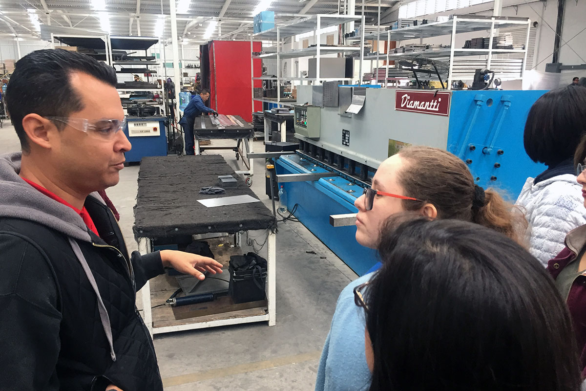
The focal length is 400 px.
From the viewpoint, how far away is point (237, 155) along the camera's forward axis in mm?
7680

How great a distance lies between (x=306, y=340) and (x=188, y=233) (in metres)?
0.99

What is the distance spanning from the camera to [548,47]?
28.7ft

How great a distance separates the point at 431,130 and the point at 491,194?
3.50 feet

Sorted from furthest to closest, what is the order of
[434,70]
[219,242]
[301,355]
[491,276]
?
[219,242] → [434,70] → [301,355] → [491,276]

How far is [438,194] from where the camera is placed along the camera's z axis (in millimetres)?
1078

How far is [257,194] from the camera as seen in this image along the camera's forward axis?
558 centimetres

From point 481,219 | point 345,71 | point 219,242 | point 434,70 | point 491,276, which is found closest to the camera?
point 491,276

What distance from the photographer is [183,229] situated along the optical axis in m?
2.20

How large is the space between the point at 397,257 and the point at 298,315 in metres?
2.34

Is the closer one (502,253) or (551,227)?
(502,253)

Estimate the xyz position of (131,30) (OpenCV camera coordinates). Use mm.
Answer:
(-6734, -6877, 16469)

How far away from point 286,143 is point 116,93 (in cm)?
360

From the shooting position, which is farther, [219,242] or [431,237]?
[219,242]

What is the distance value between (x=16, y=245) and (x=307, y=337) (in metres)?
2.01

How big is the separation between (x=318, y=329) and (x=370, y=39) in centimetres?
646

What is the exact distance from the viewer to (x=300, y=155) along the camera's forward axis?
4281 millimetres

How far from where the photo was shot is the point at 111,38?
6395 millimetres

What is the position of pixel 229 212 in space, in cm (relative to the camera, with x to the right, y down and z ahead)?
(-39, 10, 239)

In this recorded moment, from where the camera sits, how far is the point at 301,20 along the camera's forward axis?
5375 millimetres

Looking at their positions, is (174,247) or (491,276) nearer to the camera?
(491,276)

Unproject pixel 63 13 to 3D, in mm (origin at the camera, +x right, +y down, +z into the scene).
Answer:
(-6833, -5395, 11773)

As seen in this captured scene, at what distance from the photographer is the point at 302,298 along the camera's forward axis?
294 centimetres
